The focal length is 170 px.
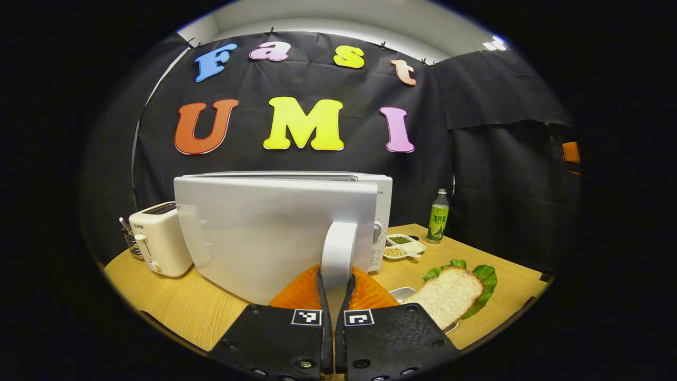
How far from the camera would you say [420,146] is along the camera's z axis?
0.784 meters

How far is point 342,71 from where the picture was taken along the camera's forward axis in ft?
2.132

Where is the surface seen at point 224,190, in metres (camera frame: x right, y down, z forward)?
(-0.110, -0.003, 0.139)

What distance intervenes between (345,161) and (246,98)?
55.3cm

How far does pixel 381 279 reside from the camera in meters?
0.319

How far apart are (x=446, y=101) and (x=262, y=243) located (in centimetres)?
123.3

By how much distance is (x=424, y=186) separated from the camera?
0.811 meters

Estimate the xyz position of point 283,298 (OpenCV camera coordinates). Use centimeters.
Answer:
(-3.2, 7.2, 7.9)

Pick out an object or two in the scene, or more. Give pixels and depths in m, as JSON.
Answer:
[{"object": "microwave oven", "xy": [275, 233], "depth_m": 0.139}, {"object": "sandwich", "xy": [449, 293], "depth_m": 0.143}]

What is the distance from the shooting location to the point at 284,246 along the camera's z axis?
140 mm

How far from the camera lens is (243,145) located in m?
0.566

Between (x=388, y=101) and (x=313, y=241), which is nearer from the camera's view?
(x=313, y=241)

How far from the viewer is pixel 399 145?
29.62 inches

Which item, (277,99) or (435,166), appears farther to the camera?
(435,166)

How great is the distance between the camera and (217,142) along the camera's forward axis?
1.705 ft

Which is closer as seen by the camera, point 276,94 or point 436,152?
point 276,94

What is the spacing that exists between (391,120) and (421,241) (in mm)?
630

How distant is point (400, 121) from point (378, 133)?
16.3cm
